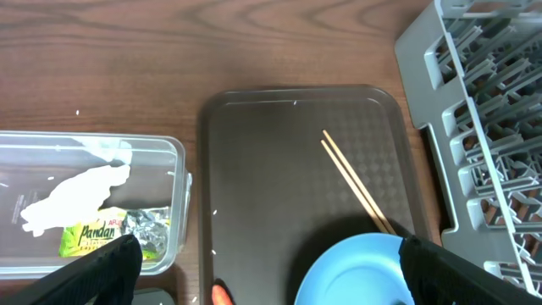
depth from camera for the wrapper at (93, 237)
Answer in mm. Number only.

327

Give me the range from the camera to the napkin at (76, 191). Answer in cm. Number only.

32.7

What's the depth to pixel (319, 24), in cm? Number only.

46.6

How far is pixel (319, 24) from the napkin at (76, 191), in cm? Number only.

43.5

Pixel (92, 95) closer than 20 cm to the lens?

no

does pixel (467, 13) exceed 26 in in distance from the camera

no

